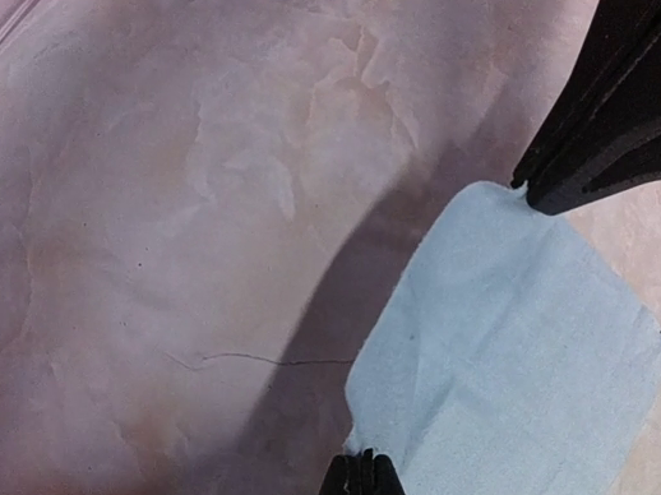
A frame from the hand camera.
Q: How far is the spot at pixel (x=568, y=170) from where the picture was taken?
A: It's about 10.1 cm away.
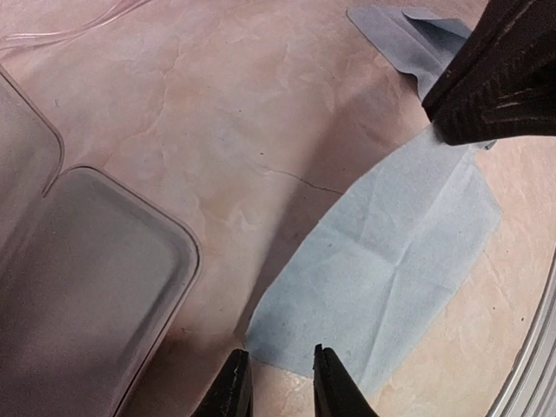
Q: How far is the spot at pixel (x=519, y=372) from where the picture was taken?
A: It's about 14.4 cm away.
